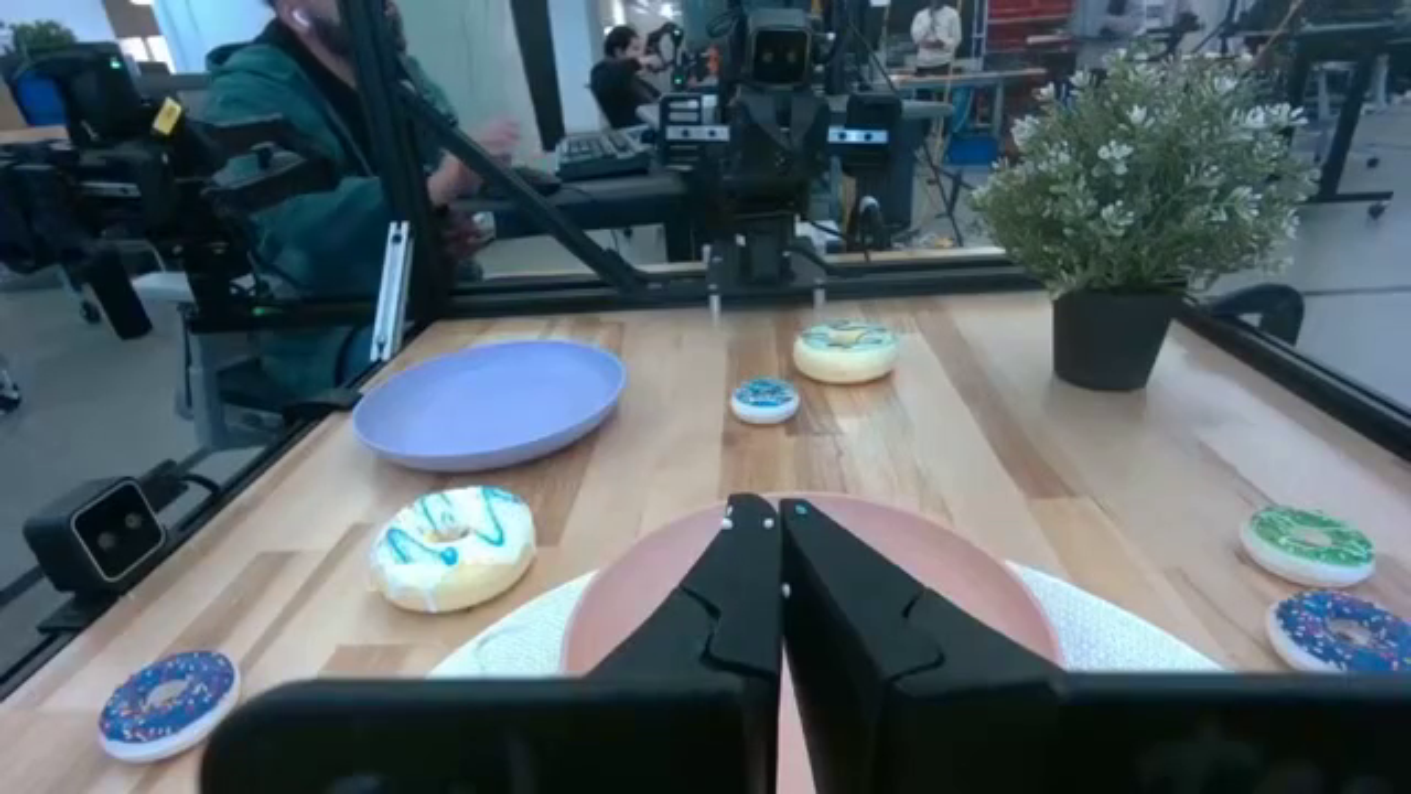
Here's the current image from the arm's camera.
The depth of the cream donut located at (453, 548) is 35.1 cm.
The depth of the pink plate is 34.6 cm.
The depth of the blue-iced donut located at (164, 709) is 28.8 cm.
Width-wise, the cream donut located at (453, 548) comes in at 7.8 cm.
